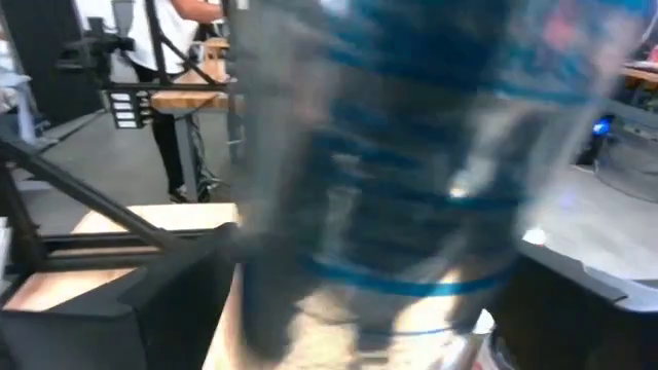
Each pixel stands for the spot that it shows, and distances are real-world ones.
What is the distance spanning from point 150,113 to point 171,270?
171.6 cm

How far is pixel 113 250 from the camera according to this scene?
22.62 inches

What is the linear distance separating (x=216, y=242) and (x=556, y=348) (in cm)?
8.4

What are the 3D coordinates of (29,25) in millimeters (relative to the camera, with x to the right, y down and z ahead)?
(-2247, -1213, 2507)

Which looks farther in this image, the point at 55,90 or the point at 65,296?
the point at 55,90

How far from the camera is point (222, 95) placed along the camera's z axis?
1489 mm

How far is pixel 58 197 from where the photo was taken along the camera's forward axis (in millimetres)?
2190

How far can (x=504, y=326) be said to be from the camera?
0.09 metres

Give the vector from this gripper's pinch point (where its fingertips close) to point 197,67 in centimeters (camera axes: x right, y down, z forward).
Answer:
(-62.4, -58.4, 148.2)

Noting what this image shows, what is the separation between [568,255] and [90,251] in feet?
7.36

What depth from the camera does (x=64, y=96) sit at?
279.8cm

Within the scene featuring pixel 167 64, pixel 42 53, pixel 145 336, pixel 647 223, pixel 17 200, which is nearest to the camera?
pixel 145 336

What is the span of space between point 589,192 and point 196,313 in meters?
3.22

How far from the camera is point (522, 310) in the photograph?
81 millimetres

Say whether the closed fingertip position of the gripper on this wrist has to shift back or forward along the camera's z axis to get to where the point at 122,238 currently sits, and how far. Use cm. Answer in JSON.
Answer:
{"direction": "forward", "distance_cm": 47.0}

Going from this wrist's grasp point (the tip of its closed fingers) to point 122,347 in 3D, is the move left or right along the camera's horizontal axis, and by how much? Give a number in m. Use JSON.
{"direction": "left", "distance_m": 0.044}

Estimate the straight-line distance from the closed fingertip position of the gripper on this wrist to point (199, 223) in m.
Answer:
0.61

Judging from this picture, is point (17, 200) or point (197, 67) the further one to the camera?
point (197, 67)

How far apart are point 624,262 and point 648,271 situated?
9.9 cm

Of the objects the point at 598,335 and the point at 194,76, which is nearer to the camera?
the point at 598,335

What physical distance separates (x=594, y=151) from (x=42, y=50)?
15.354 ft

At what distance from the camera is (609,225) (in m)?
2.16

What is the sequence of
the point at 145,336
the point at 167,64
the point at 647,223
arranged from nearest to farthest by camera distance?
1. the point at 145,336
2. the point at 167,64
3. the point at 647,223

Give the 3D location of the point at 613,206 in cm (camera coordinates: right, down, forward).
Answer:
(208.2, 15.1, 238.9)

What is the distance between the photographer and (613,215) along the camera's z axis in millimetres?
2277

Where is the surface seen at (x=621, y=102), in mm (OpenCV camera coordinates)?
(2569, -721, 2867)

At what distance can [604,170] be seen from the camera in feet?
9.40
